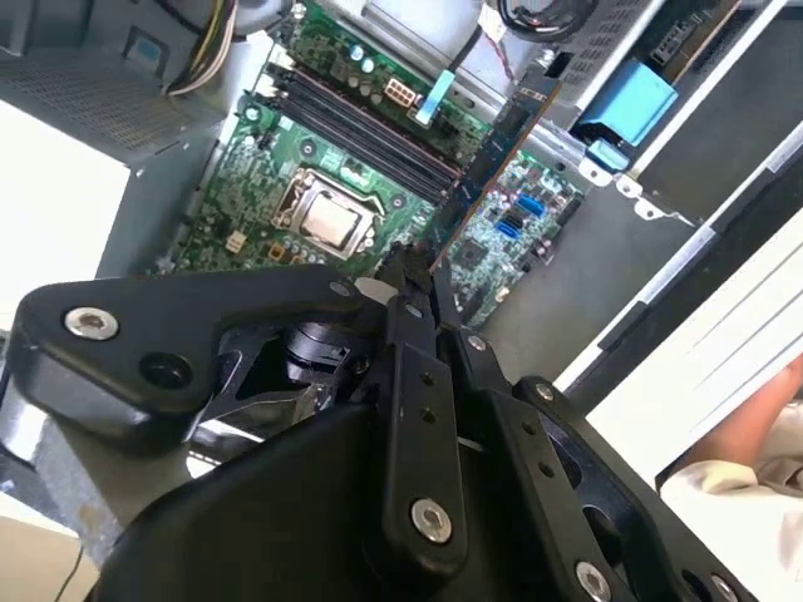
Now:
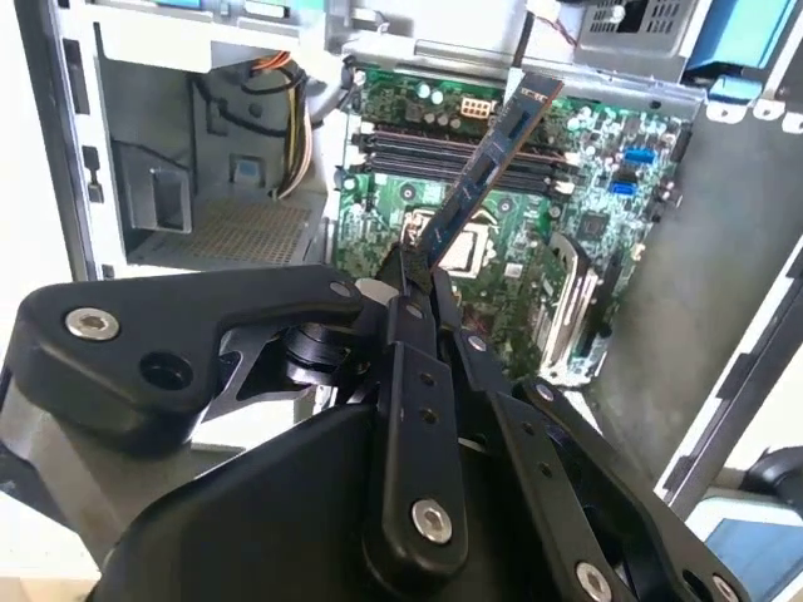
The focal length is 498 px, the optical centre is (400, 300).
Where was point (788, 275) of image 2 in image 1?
[599, 345]
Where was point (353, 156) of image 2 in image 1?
[263, 86]
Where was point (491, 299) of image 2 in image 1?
hidden
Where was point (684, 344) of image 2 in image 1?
hidden
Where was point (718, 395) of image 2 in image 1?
hidden
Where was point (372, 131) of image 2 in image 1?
[289, 67]
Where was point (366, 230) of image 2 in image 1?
[254, 169]
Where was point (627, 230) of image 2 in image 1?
[499, 270]
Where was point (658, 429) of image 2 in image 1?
hidden
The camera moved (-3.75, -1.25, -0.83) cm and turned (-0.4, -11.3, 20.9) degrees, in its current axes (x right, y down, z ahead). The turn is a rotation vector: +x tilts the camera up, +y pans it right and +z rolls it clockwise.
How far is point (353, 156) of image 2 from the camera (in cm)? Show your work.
In image 1: (263, 86)
Lens distortion: small
Without the rotation = (263, 86) rotated by (0.4, 11.3, -20.9) degrees = (298, 135)
Shift in x = 298 - 353 = -55 px
Pixels from centre = 298 - 400 = -102 px
Depth = (focal length * move right - pixels from centre * move ahead) / shift = (498 * (-3.75) - (-102) * (-0.83)) / (-55) = (-1867.5 - 84.66) / (-55) = -1952.16 / (-55) = 35.5 cm
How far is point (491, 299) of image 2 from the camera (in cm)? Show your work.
In image 1: hidden, so can't triangulate
Depth by eye: about 41.8 cm
